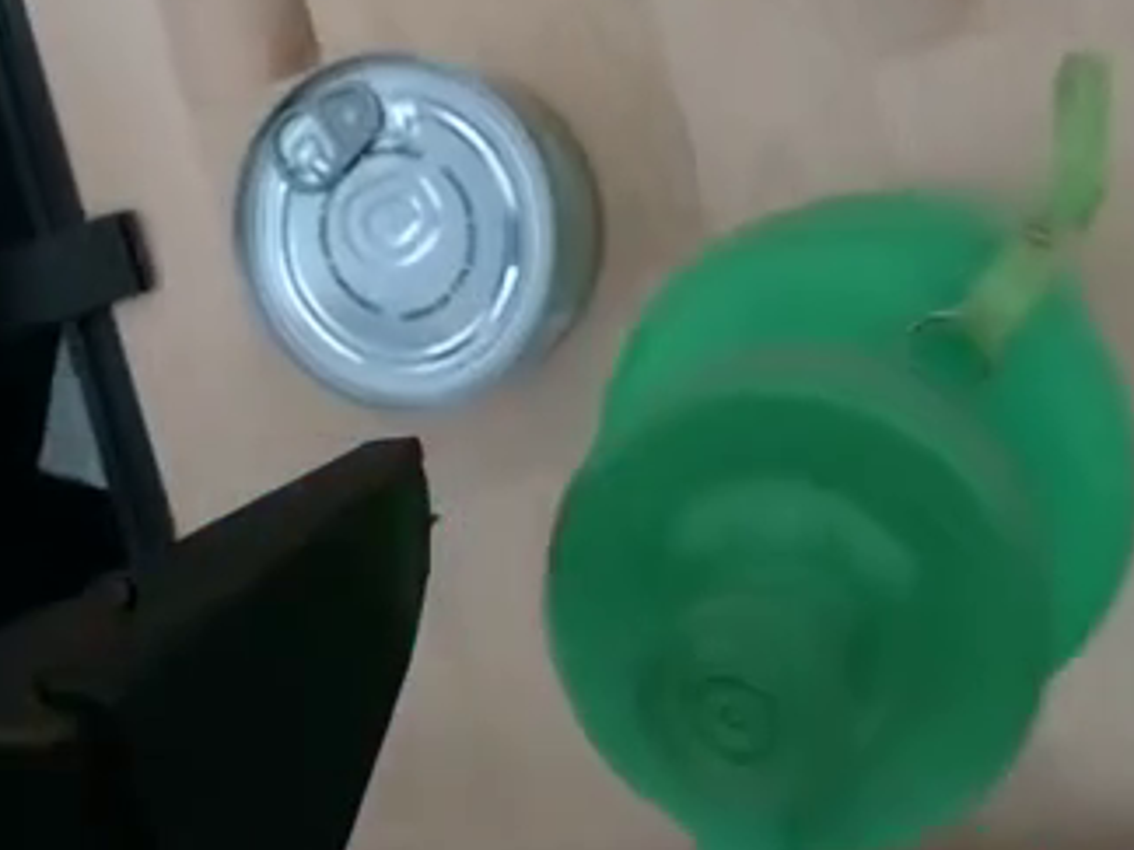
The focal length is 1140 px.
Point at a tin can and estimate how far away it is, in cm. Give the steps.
Pixel: (411, 236)
Edges: (420, 57), (420, 407)
Apparent size = 407 − 57 = 350 px
True size ≈ 8.0 cm
Depth = focal length × true size ÷ apparent size = 1140 × 8.0 ÷ 350 = 26.1 cm
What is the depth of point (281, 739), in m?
0.077
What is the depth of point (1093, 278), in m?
0.254
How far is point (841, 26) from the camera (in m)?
0.264
